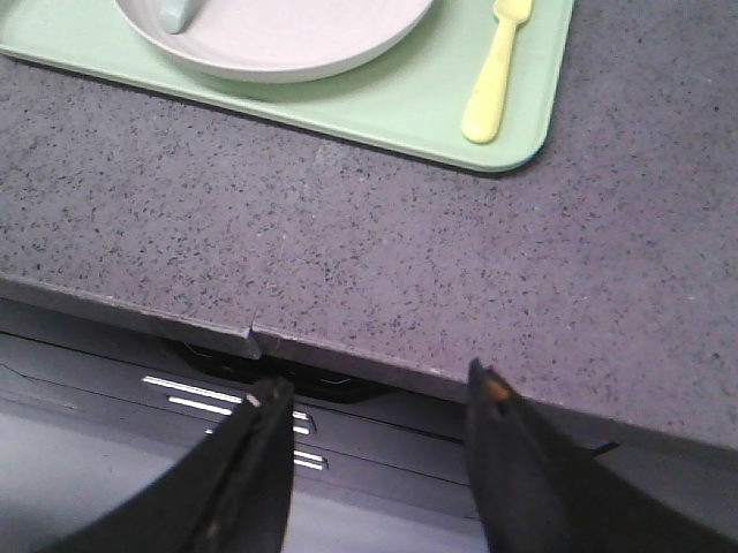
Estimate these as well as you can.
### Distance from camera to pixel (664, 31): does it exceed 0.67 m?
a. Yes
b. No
b

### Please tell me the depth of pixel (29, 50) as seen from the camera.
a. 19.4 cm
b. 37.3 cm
b

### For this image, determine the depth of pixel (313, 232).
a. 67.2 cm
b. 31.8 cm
b

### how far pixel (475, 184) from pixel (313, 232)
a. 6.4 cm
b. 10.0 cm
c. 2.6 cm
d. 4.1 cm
b

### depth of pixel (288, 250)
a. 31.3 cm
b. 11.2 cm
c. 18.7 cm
a

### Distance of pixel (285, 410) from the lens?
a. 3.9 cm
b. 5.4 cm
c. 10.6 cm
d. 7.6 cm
c

